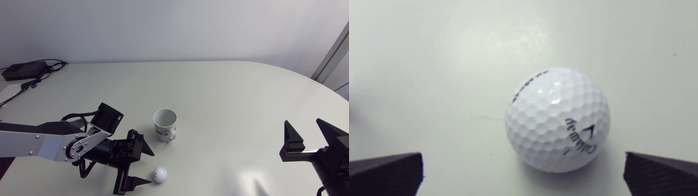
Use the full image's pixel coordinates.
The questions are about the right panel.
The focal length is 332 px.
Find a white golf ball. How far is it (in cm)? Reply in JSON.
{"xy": [558, 120], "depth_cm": 11.6}
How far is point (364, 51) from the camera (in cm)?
19.2
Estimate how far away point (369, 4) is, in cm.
21.3
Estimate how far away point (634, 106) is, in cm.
15.8
